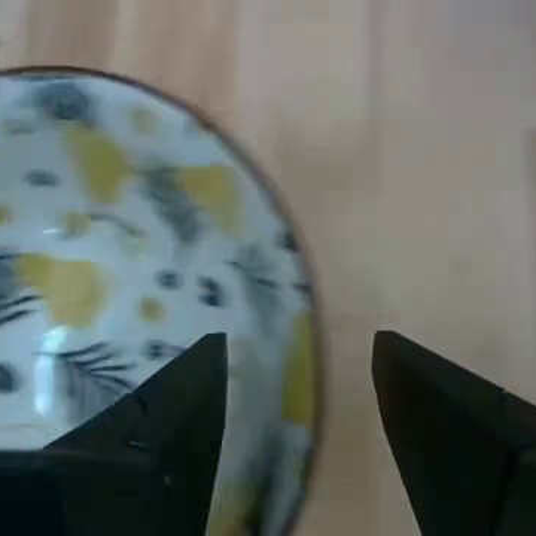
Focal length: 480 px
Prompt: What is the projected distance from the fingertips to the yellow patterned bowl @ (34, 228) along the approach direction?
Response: Around 5.2 cm

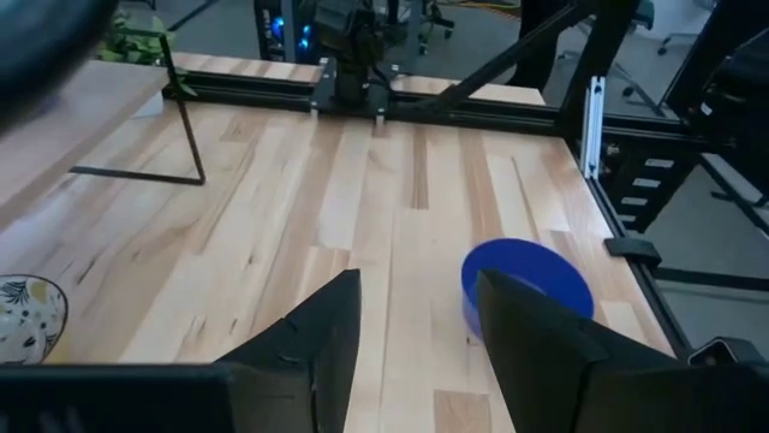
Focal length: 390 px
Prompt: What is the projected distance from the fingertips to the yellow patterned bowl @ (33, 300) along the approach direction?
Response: Around 17.7 cm

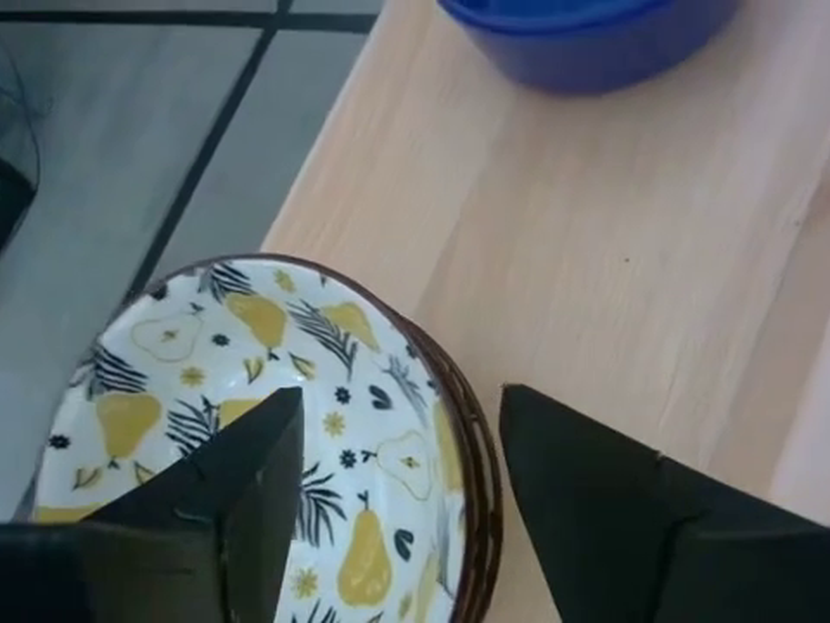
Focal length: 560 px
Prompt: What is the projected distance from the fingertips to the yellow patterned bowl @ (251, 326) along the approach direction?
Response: Around 6.0 cm

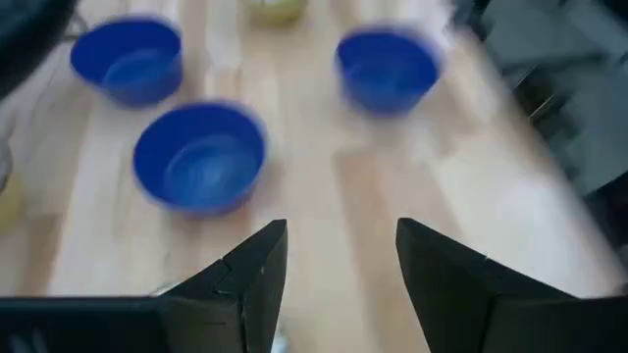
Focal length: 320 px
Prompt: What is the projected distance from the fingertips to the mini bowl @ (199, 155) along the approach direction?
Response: Around 22.6 cm

